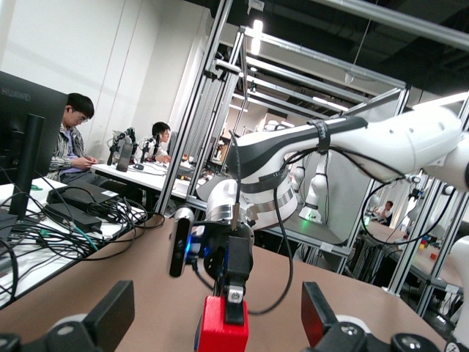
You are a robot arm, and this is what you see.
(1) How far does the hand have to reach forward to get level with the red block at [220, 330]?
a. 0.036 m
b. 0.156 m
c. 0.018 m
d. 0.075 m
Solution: b.
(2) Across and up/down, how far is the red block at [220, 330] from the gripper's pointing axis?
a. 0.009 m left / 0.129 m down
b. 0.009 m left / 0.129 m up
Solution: a.
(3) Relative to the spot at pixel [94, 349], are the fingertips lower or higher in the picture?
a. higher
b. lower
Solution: a.
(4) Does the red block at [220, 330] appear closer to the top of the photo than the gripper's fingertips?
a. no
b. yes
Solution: a.
